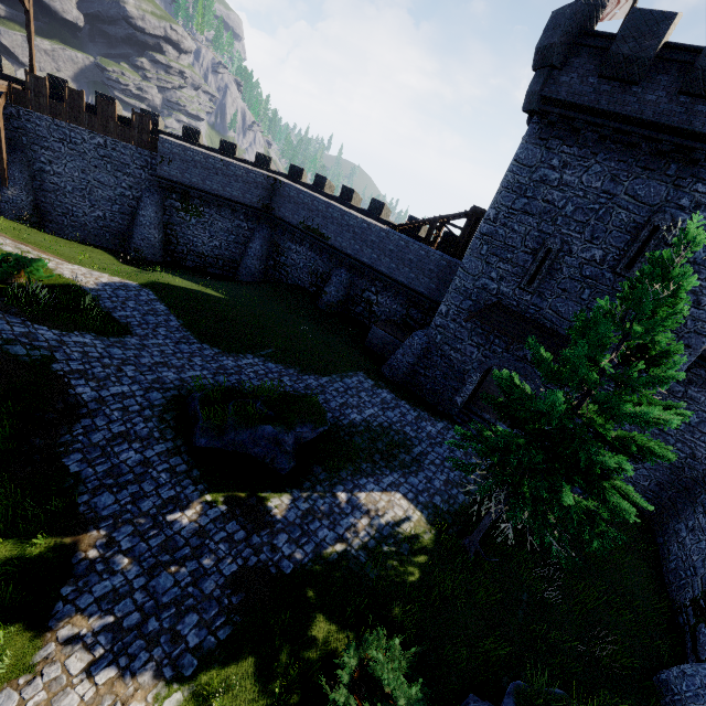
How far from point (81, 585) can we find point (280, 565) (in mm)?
4342

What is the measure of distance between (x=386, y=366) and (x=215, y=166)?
19505 millimetres

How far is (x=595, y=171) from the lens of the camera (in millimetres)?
13812

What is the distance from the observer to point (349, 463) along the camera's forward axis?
1345cm

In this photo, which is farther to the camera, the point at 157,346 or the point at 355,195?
the point at 355,195

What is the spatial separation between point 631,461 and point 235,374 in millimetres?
19738

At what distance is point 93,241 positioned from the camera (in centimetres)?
2758

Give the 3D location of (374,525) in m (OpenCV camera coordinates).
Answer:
(0.69, 5.55, 11.35)

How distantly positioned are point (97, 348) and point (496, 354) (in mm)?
17056

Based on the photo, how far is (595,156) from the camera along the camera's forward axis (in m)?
13.7

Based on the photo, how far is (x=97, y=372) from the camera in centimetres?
1202

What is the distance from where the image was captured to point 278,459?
11.4 m

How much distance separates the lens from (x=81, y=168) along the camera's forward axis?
2508cm

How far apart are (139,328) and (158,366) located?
3.40 meters

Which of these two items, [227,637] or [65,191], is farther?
[65,191]

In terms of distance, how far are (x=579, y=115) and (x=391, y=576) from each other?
17440 mm

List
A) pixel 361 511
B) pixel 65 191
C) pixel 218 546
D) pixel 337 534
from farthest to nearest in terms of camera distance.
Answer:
pixel 65 191
pixel 361 511
pixel 337 534
pixel 218 546

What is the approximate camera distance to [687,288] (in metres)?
7.25

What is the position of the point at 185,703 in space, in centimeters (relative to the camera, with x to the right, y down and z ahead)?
(-317, 664, 669)

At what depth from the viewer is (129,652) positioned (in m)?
6.98

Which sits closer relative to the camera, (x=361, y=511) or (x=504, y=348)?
(x=361, y=511)

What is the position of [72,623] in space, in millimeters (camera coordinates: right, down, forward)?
(-5620, 5421, 7066)

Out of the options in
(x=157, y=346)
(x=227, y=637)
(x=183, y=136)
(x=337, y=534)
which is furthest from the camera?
(x=183, y=136)
